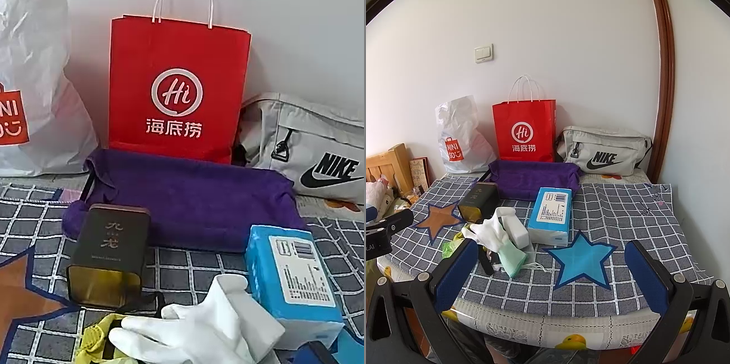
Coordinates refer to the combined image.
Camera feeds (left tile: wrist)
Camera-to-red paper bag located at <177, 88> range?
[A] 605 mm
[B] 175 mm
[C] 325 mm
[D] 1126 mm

[A] 605 mm

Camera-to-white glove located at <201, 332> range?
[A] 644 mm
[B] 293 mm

[B] 293 mm

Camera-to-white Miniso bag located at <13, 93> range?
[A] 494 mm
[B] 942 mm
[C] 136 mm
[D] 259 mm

[A] 494 mm

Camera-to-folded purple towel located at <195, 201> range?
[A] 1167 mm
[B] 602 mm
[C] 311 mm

[B] 602 mm

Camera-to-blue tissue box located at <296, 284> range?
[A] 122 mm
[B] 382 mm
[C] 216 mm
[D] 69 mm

[B] 382 mm

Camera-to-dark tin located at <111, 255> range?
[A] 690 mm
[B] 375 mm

[B] 375 mm

